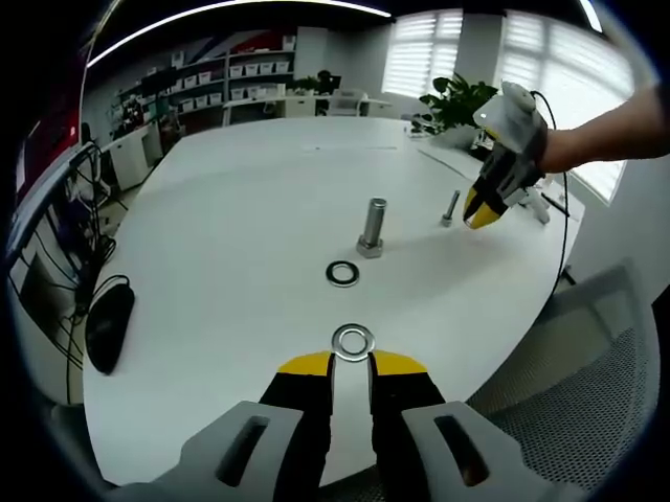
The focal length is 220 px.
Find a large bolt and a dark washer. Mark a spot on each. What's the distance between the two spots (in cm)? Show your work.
Large bolt: pixel (373, 227), depth ≈ 23.9 cm
Dark washer: pixel (342, 273), depth ≈ 23.9 cm
Difference in the image plane ≈ 6.0 cm
Depth difference = 23.9 - 23.9 = 0.0 cm
Total distance = sqrt(difference in the image plane^2 + depth difference^2) = sqrt(6.0^2 + 0.0^2) = 6.0 cm
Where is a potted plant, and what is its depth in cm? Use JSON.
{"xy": [464, 105], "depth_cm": 69.8}
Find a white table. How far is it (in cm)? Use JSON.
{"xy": [241, 210], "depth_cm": 30.7}
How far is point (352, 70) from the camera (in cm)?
367.1
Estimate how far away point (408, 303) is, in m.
0.219
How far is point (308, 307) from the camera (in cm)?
20.4
